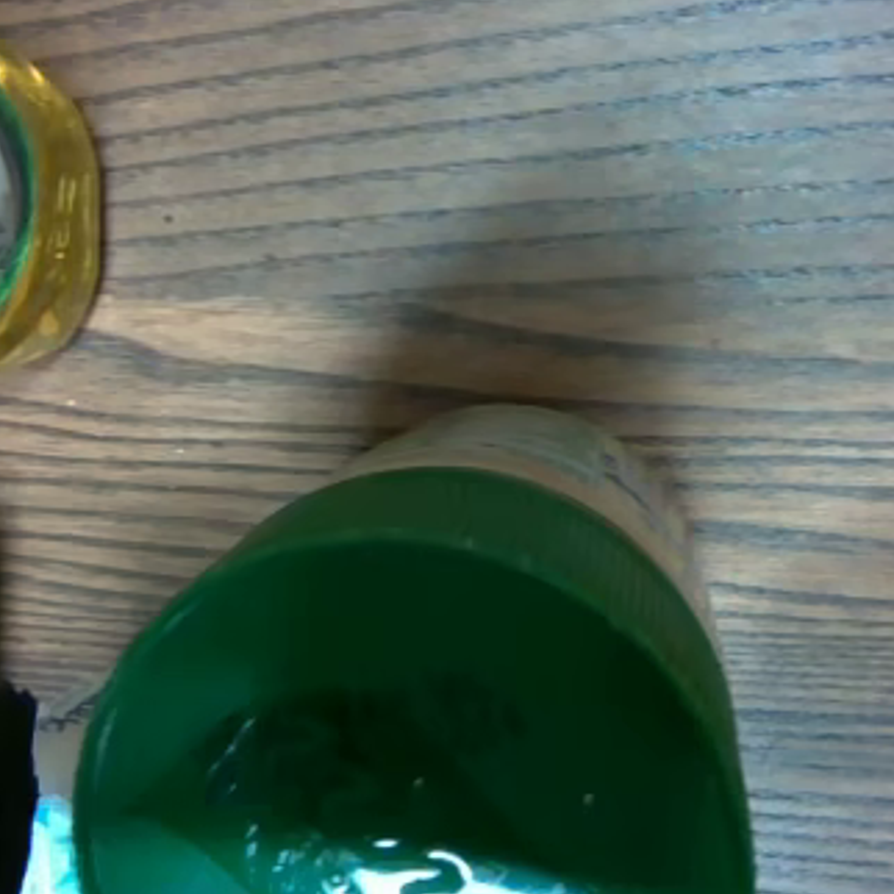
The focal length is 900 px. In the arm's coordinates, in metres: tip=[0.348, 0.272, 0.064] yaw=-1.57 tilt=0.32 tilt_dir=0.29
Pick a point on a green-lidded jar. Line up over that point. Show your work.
Green-lidded jar: at (420, 714)
Spot straight below the gripper: (506, 732)
Offset right in the picture: about -0.007 m
Offset up in the picture: about 0.008 m
Picture right, in the arm's axes = (cos(yaw), sin(yaw)) = (cos(-1.57), sin(-1.57)) = (0.001, -1.000)
Picture up, in the arm's axes = (-sin(yaw), cos(yaw)) = (1.000, 0.001)
Move = offset right * picture right + offset up * picture up = -0.007 * (0.001, -1.000) + 0.008 * (1.000, 0.001) = (0.008, 0.007) m
Goal = tip + move = (0.348, 0.272) + (0.008, 0.007) = (0.356, 0.279) m
Length of the move = sqrt(0.008^2 + 0.007^2) = 0.011 m
Lined up to begin with (within 0.02 m)? 0.011 < 0.02, so yes
